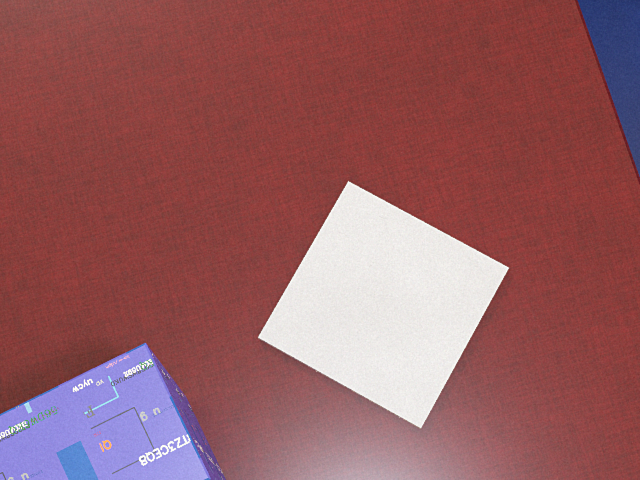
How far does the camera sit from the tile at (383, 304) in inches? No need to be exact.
31 in

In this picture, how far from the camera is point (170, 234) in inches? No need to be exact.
32 in

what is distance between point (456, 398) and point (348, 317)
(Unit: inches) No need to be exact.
3 in

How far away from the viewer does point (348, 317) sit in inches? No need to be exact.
31 in

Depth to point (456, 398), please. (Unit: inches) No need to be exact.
31 in

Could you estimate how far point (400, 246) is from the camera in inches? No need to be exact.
31 in

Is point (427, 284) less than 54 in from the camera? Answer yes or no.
yes

